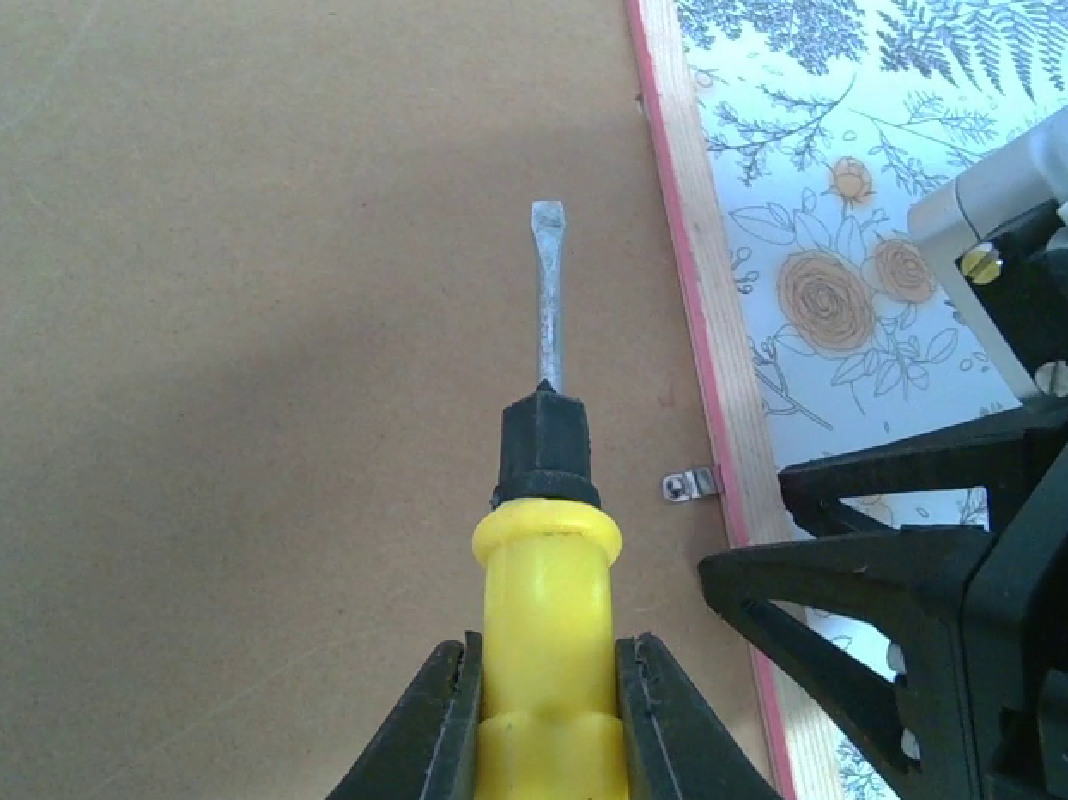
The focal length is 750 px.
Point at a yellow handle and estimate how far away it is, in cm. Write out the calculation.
Pixel: (548, 541)
Endpoints: (485, 662), (614, 661)
Span in pixels = √((614 − 485)² + (662 − 661)²) = 129 px
True span ≈ 1.4 cm
Depth = focal length × true span / span in pixels = 750 × 1.4 / 129 = 8.1 cm
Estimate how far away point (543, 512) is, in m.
0.090
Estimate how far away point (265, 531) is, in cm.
17.0
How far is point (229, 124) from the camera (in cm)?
19.8
